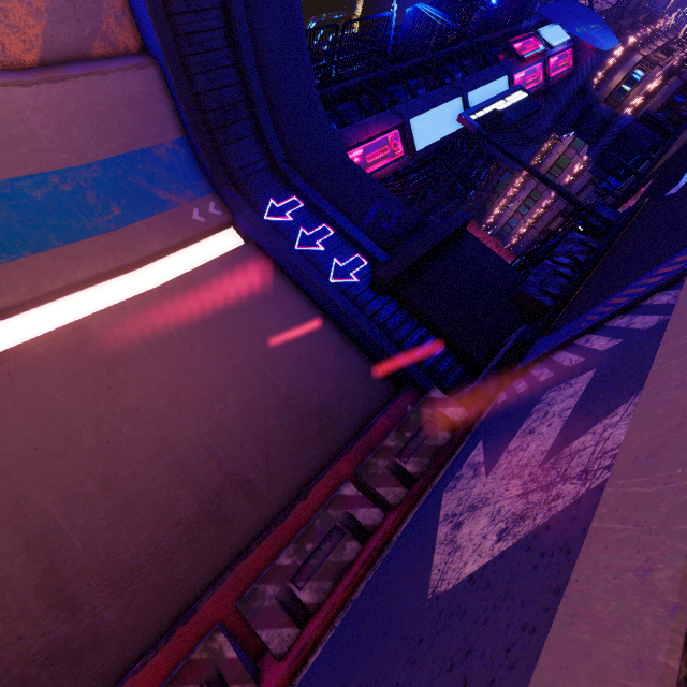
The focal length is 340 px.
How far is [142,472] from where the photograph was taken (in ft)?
22.0

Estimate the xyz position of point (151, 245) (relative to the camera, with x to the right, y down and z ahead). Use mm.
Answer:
(-5077, -2602, 9102)

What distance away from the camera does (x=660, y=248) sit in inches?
239

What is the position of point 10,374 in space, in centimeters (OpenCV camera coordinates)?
(-670, 61, 690)

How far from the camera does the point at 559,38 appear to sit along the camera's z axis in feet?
76.5

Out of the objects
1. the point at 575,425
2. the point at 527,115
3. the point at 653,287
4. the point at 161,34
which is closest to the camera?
the point at 575,425

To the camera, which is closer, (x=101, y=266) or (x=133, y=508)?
(x=133, y=508)

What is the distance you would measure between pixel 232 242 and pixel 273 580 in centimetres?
901

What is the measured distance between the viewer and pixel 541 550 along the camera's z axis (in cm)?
253

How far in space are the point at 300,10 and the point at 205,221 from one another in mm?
7140

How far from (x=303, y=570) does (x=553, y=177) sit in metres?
53.7

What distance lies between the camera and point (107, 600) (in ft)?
18.4

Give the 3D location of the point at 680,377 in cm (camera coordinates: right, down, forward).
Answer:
(123, 12, 125)

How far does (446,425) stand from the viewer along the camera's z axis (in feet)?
22.6

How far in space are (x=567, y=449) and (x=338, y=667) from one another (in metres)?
3.20

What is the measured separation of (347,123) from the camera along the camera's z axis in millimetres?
14719

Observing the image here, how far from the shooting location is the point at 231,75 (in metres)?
9.51

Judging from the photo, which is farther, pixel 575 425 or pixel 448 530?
pixel 448 530

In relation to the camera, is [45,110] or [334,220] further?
[334,220]

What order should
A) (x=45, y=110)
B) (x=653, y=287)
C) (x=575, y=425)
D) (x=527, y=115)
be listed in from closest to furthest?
1. (x=575, y=425)
2. (x=653, y=287)
3. (x=45, y=110)
4. (x=527, y=115)

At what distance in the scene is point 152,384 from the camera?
7652 mm

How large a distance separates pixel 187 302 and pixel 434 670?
28.8 ft

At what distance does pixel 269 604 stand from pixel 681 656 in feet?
18.3
